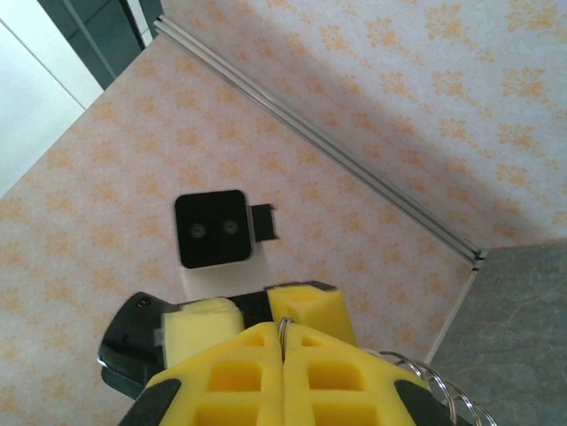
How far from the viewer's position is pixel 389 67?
539mm

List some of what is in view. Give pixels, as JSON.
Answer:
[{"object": "keyring", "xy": [284, 327]}]

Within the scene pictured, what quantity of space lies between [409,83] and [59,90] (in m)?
2.430

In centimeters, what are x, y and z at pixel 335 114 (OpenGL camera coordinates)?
(10.3, 20.5, -73.9)

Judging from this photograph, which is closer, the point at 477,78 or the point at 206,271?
the point at 206,271

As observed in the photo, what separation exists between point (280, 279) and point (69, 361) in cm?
45.8

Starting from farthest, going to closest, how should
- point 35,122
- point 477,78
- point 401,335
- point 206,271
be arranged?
point 35,122
point 401,335
point 477,78
point 206,271

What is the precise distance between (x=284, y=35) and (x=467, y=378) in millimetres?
684

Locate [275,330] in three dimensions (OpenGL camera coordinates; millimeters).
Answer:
(-3, -29, -85)

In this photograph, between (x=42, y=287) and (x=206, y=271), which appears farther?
(x=42, y=287)

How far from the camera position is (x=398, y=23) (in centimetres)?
46.3

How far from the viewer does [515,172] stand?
558 mm

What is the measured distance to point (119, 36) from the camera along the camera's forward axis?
2770 mm

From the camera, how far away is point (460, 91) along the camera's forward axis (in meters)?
0.494

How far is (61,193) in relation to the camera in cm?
74.4

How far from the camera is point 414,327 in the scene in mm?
808

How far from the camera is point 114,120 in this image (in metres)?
0.789
